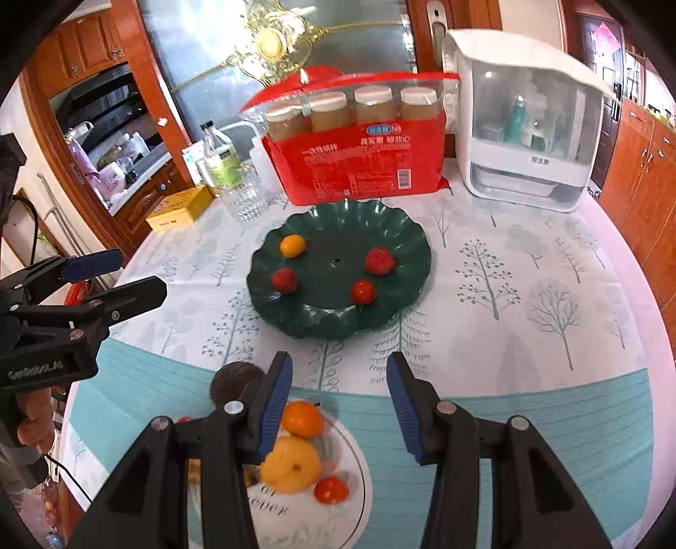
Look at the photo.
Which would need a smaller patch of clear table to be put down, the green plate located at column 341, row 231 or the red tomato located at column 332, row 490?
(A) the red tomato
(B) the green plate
A
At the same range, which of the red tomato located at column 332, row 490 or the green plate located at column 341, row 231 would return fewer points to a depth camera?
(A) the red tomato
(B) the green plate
A
